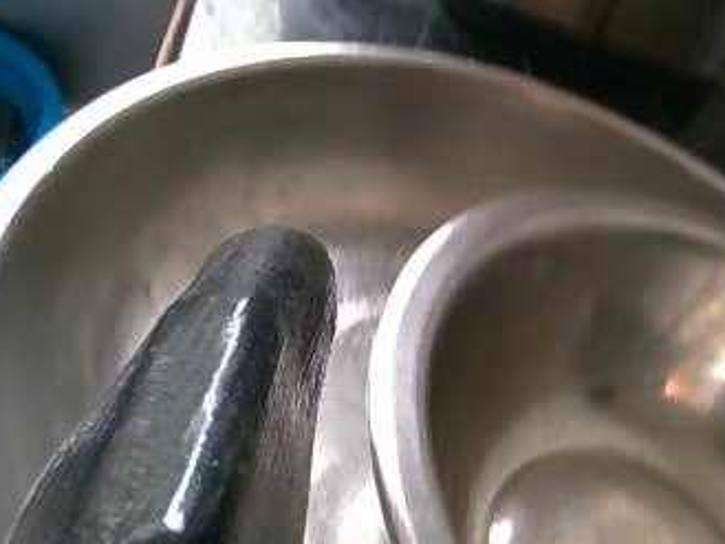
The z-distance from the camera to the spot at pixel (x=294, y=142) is 0.190 metres.
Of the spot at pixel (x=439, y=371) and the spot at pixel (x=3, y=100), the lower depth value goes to the spot at pixel (x=439, y=371).
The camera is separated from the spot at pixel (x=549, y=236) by 0.161 metres.
